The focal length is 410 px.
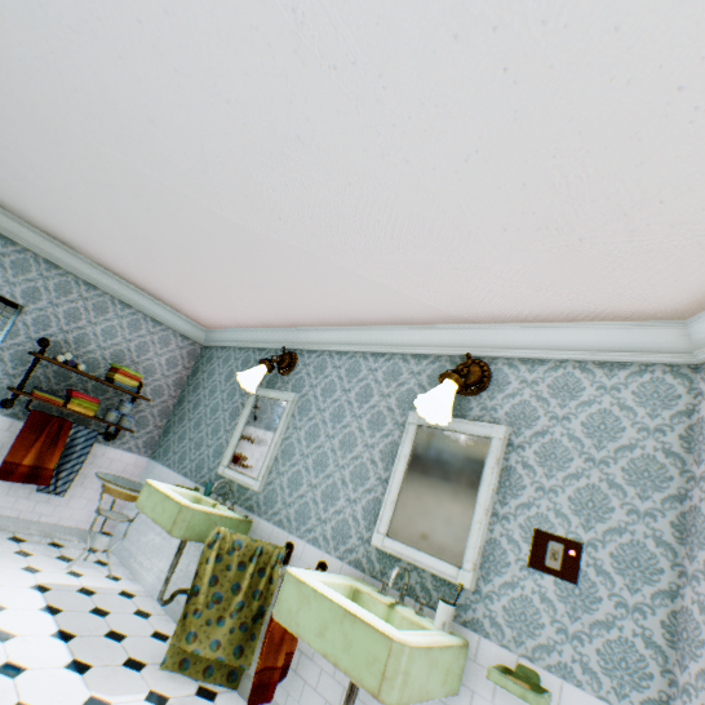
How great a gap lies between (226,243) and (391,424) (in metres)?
2.04

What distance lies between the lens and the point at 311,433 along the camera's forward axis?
3.96 meters

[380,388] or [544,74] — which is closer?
[544,74]

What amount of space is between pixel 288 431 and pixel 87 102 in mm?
3044

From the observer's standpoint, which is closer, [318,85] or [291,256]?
[318,85]

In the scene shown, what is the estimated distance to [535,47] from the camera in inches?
55.7

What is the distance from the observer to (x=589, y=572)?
2263mm

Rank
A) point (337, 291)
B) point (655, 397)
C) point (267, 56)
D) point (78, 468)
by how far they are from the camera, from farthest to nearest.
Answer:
point (78, 468), point (337, 291), point (655, 397), point (267, 56)

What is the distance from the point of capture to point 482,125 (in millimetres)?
1732

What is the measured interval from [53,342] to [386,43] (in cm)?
501

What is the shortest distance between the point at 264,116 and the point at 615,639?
3.10 metres

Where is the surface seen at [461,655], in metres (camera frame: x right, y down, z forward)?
(0.59, 1.66, 2.29)

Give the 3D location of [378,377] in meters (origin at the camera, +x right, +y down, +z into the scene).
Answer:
(0.23, 0.23, 3.77)

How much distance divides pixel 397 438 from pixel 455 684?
1.57 meters

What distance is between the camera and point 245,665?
10.1 feet

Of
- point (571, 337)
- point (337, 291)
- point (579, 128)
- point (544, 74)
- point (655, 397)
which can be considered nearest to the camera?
point (544, 74)

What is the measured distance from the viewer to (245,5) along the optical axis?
156 cm

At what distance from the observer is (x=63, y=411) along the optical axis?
4848mm

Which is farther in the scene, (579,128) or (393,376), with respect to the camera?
(393,376)

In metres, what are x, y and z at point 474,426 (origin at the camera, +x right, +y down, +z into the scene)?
(0.86, 0.53, 2.98)

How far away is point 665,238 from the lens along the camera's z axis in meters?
1.98

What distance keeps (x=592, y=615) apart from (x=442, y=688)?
86 cm

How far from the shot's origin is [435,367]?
11.3 ft
